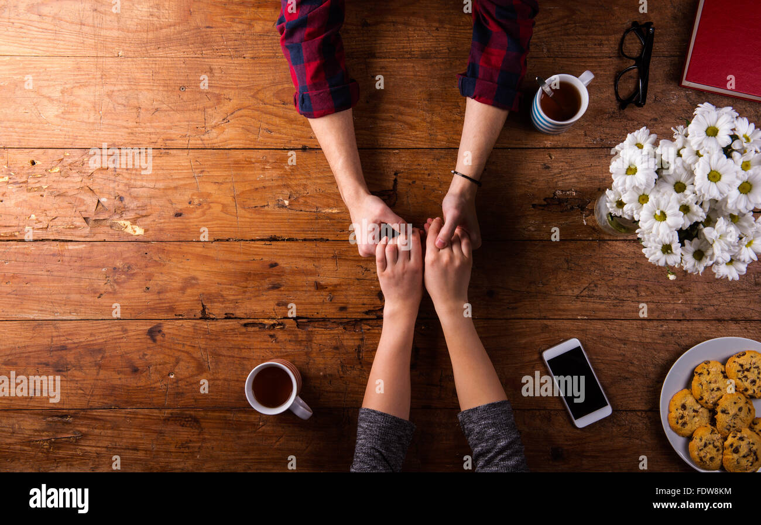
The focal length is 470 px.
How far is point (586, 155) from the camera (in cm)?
79.3
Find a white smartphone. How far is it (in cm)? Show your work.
Location: (577, 383)
Edge pixels: (558, 345), (595, 421)
Apparent size = sqrt((595 - 558)^2 + (421 - 345)^2) = 85 px
Actual size: about 13.7 cm
Depth = focal length * actual size / apparent size = 470 * 13.7 / 85 = 75.8 cm
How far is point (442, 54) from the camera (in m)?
0.808
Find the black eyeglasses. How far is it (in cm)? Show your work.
Location: (639, 65)
Edge pixels: (624, 108), (642, 23)
Apparent size = sqrt((642 - 624)^2 + (108 - 23)^2) = 87 px
Actual size: about 14.4 cm
Depth = focal length * actual size / apparent size = 470 * 14.4 / 87 = 77.8 cm
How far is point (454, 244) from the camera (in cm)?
75.3
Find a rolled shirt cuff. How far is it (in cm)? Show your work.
Location: (489, 92)
Edge pixels: (457, 81), (520, 103)
Apparent size = sqrt((520 - 457)^2 + (103 - 81)^2) = 67 px
Actual size: about 10.4 cm
Depth = focal length * actual size / apparent size = 470 * 10.4 / 67 = 73.0 cm
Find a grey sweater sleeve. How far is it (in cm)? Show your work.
Location: (494, 438)
Edge pixels: (476, 406), (512, 471)
Apparent size = sqrt((512 - 476)^2 + (471 - 406)^2) = 74 px
Actual size: about 10.8 cm
Depth = focal length * actual size / apparent size = 470 * 10.8 / 74 = 68.6 cm
